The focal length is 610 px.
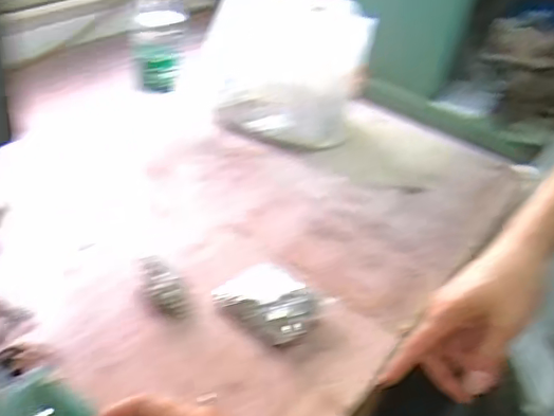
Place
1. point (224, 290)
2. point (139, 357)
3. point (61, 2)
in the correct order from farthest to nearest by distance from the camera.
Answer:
point (61, 2)
point (224, 290)
point (139, 357)

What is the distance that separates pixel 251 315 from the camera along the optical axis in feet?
2.044

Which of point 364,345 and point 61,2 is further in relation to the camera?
point 61,2

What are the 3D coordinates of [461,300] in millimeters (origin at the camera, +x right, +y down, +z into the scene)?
(150, 76, 511)

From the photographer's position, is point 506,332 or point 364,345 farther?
point 364,345

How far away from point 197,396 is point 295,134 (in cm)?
47.9

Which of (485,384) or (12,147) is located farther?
(12,147)

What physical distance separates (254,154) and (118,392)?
17.97 inches

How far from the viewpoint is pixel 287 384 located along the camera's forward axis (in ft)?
1.933

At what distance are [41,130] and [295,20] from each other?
0.454 meters

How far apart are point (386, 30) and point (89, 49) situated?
0.532 metres

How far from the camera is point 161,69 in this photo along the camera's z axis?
0.875 m

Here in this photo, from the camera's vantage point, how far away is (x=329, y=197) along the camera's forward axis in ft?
2.745

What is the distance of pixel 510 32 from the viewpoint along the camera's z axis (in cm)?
101.5

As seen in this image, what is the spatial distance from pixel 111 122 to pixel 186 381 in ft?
1.941

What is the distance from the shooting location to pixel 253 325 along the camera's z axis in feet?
2.046

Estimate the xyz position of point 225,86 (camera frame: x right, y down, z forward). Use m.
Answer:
(-0.086, -0.201, 1.007)

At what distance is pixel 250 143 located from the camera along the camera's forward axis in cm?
93.3

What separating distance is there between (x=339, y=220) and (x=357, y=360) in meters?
0.241

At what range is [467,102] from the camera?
3.537ft

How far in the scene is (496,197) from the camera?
88.1cm

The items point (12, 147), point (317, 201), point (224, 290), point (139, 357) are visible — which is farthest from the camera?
point (12, 147)

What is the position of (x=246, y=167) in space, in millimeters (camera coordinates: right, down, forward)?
(-44, -58, 882)
